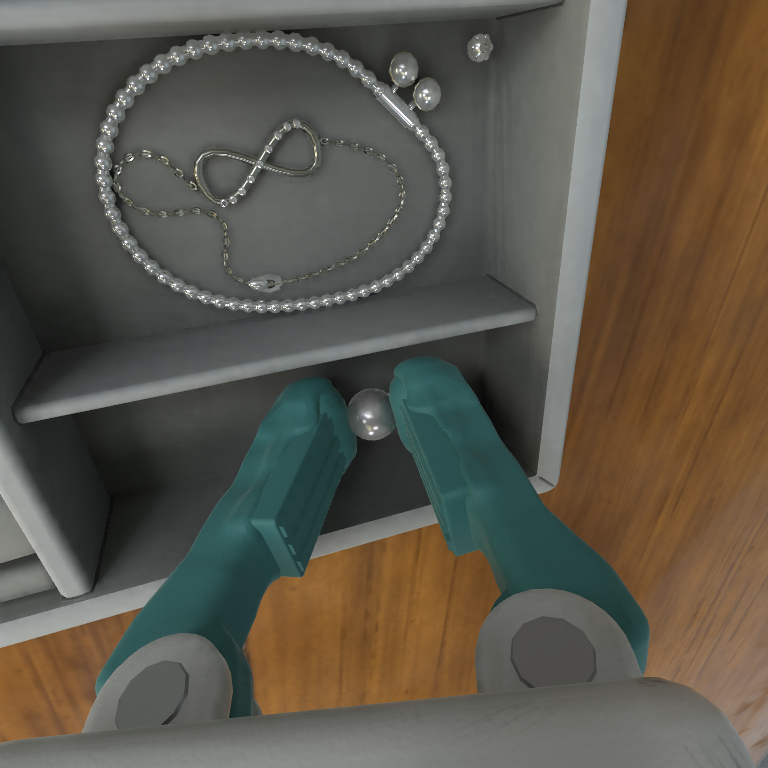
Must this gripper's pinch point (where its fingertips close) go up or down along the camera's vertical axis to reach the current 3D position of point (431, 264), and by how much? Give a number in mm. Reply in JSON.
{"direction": "up", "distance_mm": 34}

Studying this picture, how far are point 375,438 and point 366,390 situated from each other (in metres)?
0.011

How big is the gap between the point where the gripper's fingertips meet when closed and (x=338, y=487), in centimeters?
2.3

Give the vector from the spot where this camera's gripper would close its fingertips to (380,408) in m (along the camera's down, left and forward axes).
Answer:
(0.000, -0.002, -0.009)

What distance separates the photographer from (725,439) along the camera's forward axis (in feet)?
0.661

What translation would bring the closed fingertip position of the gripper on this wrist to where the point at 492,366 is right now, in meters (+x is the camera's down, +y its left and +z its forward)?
(-0.010, -0.032, 0.016)

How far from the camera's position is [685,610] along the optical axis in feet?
0.862

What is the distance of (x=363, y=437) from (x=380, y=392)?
1.1cm

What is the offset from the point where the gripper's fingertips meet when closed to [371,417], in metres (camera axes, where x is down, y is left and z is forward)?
(0.002, 0.000, -0.009)

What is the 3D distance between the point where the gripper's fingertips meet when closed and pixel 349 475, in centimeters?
2.1

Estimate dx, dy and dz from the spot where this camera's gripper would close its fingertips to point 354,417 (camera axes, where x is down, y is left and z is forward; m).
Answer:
(0.002, 0.004, -0.008)

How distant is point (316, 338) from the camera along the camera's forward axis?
0.345 feet

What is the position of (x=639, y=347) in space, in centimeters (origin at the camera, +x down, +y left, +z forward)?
(-1.2, -8.1, 16.4)

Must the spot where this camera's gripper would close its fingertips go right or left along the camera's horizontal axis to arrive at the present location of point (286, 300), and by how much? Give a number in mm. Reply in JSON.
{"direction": "left", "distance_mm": 19}

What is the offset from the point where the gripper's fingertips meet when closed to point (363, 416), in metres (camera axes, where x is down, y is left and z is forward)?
(0.002, 0.002, -0.009)

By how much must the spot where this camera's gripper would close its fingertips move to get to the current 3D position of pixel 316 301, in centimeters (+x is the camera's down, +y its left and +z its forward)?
(-2.4, 1.3, -0.6)

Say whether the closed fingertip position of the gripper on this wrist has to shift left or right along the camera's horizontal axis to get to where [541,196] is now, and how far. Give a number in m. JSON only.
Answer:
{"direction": "right", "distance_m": 0.033}

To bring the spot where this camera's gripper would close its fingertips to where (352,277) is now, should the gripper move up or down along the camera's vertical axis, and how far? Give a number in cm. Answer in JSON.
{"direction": "up", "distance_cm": 3.0}

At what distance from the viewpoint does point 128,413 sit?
0.120m
